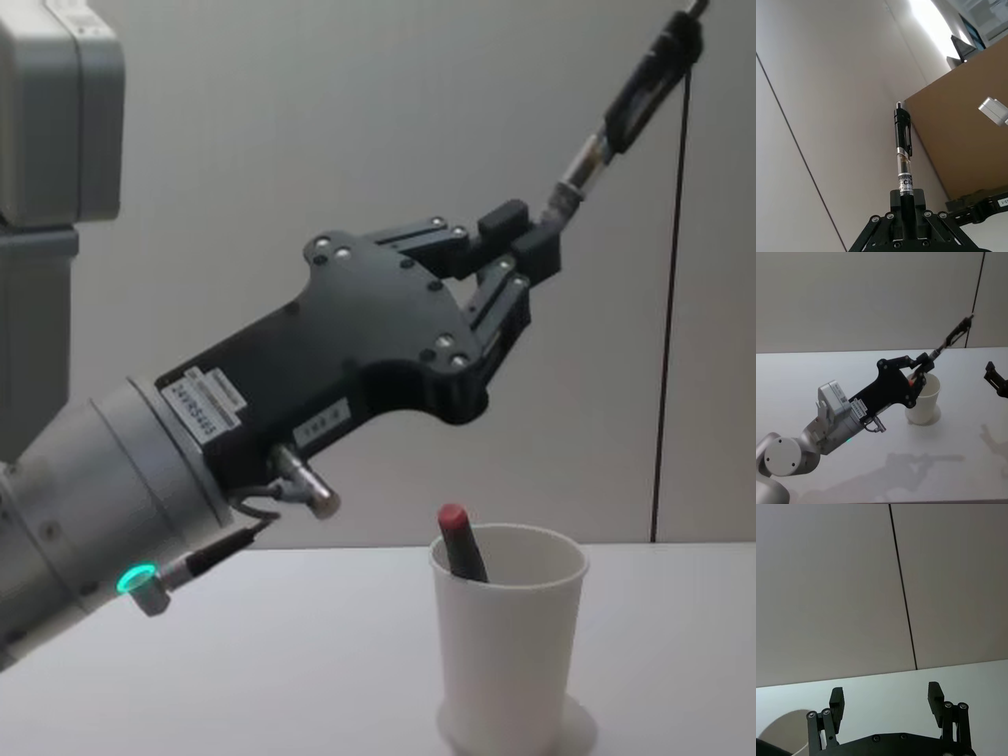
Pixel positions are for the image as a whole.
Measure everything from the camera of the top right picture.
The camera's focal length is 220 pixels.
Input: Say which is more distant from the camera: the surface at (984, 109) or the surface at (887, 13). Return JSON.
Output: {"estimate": "surface at (887, 13)"}
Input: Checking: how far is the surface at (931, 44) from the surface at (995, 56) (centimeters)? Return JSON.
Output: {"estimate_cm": 99.4}
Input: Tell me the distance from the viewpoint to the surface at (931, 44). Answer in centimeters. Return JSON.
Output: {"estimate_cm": 166.0}
